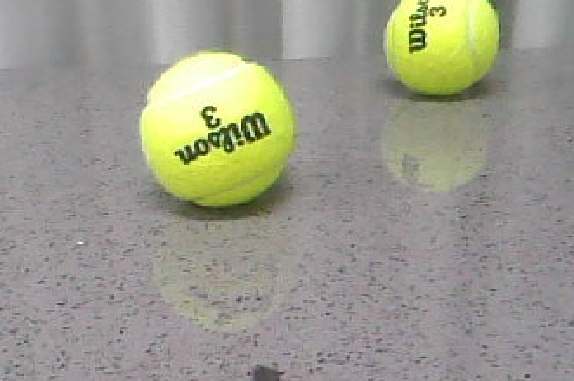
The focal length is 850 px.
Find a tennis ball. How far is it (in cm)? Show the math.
Pixel: (217, 129)
Edge pixels: (217, 52), (217, 205)
Size in pixels = 205 - 52 = 153 px
Actual size ≈ 6.7 cm
Distance = focal length · actual size / size in pixels = 850 · 6.7 / 153 = 37.2 cm
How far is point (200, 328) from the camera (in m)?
0.294
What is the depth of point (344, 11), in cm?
65.1
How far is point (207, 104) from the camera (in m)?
0.357
